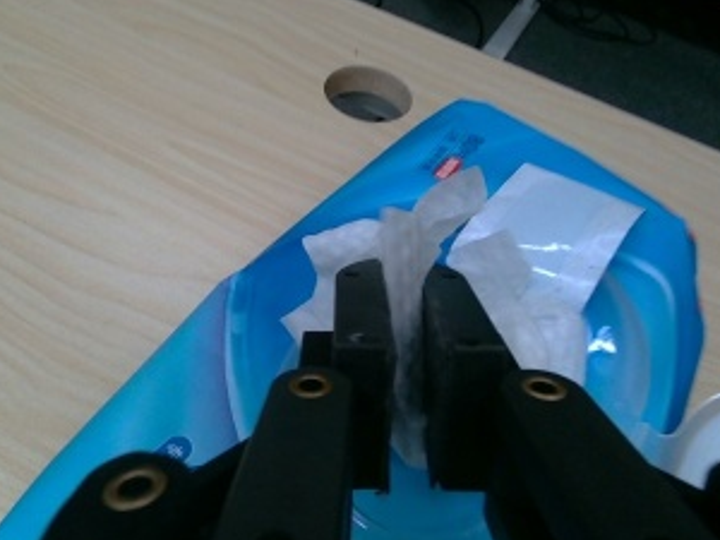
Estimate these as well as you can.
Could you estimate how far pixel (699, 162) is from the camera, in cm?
30.3 cm
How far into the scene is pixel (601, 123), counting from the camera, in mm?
308 mm
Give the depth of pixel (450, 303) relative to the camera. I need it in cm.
8.7 cm
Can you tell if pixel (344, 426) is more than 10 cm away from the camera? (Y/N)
N
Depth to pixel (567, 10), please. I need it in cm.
179.0 cm
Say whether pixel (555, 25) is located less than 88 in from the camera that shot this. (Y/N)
Y
